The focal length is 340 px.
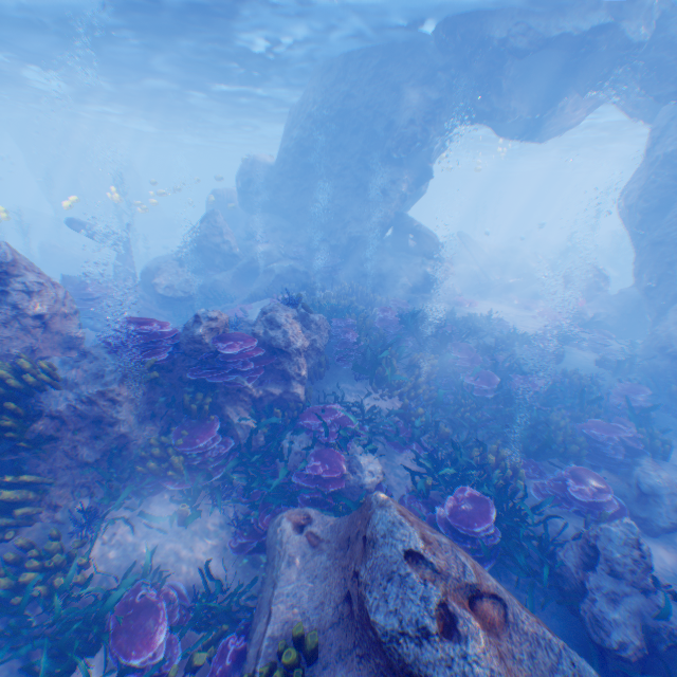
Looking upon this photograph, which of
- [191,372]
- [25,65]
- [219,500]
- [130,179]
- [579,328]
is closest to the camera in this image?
[219,500]

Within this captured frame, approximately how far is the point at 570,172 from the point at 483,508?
74.6 m

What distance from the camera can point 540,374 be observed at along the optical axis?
39.2 feet

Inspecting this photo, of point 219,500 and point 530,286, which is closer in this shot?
point 219,500

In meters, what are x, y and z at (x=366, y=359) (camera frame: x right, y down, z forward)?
(0.83, 0.61, 9.98)

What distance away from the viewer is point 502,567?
20.6 ft

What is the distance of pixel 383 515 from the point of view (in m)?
4.37

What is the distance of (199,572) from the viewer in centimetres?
587

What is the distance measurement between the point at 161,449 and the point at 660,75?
20145 mm

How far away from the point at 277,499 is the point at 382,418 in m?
3.49

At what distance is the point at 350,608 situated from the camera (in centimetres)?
432

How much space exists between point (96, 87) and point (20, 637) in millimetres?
32292

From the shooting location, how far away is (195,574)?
229 inches

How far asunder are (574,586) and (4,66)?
1405 inches

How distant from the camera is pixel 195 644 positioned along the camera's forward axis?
467 centimetres

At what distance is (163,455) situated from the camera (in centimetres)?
659

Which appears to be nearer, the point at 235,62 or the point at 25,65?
the point at 235,62

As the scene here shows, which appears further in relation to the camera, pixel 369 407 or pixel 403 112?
pixel 403 112

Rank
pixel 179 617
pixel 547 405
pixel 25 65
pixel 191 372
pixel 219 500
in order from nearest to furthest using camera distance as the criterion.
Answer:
pixel 179 617 < pixel 219 500 < pixel 191 372 < pixel 547 405 < pixel 25 65

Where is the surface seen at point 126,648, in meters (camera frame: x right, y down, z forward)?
(-2.72, 3.98, 4.34)

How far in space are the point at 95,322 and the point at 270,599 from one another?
1326 centimetres

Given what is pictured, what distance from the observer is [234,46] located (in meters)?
16.5

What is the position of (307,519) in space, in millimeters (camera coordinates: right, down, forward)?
(-531, 3088, 5762)
